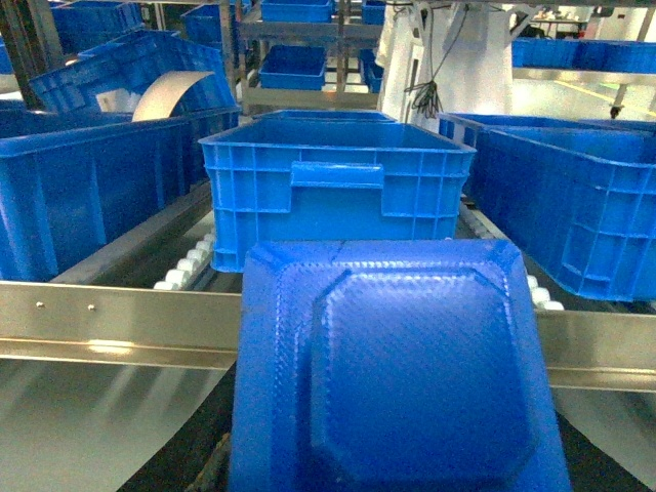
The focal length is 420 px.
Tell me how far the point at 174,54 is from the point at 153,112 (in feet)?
0.64

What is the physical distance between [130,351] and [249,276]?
47.3 centimetres

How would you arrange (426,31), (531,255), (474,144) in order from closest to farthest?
(531,255)
(474,144)
(426,31)

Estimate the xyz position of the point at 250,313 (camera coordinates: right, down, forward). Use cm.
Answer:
(-1.4, 0.9, 6.6)

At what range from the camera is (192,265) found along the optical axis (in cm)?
56.0

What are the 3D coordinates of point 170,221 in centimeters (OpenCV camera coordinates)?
(-26.1, -5.5, 64.9)

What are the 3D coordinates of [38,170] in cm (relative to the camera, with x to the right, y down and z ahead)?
(-30.9, -8.9, 42.6)

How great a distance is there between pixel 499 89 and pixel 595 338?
1256 millimetres

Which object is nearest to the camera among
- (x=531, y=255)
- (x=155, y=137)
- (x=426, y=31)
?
(x=531, y=255)

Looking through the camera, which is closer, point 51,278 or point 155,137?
point 51,278

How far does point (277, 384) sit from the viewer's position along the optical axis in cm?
6.3

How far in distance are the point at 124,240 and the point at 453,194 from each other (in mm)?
436

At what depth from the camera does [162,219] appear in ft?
2.15

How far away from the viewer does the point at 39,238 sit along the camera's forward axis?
451mm

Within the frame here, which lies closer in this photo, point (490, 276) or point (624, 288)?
point (490, 276)

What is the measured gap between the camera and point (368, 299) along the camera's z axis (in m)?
0.06

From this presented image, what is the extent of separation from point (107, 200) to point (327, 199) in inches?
12.57

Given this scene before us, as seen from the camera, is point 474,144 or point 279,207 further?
point 474,144

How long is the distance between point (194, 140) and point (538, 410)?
3.050 feet

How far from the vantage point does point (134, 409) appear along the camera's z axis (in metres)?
0.77

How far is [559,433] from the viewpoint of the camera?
0.07 meters

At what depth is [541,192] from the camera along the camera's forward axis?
1.888 ft

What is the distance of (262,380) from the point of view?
0.209 ft
